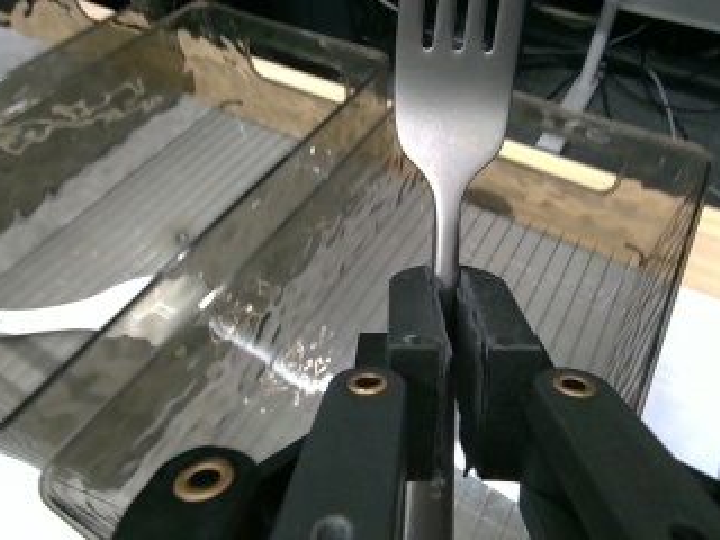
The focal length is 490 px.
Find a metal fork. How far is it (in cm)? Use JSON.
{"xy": [451, 82], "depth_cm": 8.2}
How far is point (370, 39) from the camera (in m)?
1.456
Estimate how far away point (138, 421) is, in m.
0.177
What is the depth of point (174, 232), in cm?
29.6
